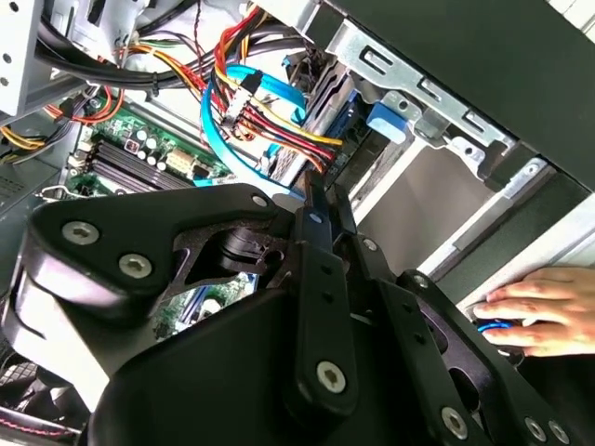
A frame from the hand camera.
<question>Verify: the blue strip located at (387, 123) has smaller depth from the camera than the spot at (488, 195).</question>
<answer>yep</answer>
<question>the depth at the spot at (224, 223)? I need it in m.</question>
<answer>0.098</answer>
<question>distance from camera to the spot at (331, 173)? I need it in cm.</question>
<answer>16.6</answer>
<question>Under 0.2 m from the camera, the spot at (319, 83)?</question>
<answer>nope</answer>
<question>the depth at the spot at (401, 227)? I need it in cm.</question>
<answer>26.4</answer>
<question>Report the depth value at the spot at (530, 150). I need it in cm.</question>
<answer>14.5</answer>
